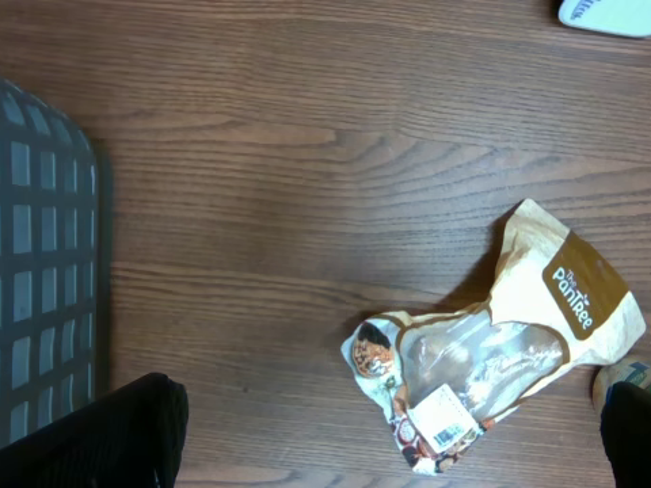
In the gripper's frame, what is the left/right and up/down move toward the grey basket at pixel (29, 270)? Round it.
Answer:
Left: 20cm; down: 4cm.
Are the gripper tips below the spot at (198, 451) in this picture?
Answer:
No.
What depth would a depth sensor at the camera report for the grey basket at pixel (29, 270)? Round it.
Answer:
24cm.
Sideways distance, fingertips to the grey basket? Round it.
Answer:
Left: 20cm.
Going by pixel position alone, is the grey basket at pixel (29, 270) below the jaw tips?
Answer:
No.
